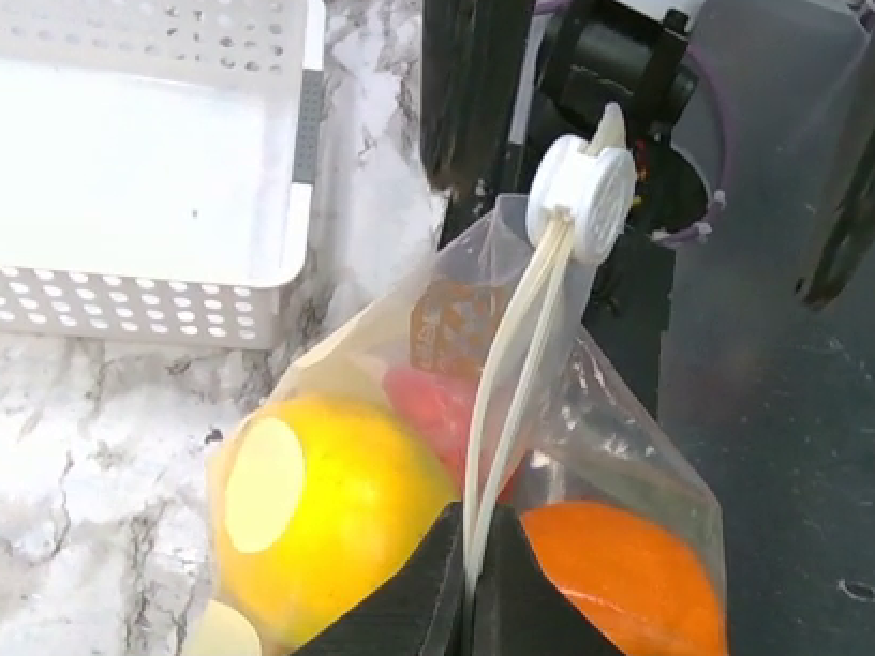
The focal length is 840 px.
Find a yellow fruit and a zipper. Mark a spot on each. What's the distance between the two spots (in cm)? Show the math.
Yellow fruit: at (320, 513), depth: about 16.5 cm
Zipper: at (509, 384), depth: about 12.5 cm
Offset across the image: about 4.4 cm
Depth offset = 16.5 - 12.5 = 4.0 cm
Straight-line distance = sqrt(offset across the image^2 + depth offset^2) = sqrt(4.4^2 + 4.0^2) = 5.9 cm
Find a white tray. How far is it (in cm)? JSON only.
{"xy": [63, 277], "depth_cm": 39.1}
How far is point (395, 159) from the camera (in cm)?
55.6
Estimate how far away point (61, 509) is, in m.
0.416
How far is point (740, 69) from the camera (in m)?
0.674
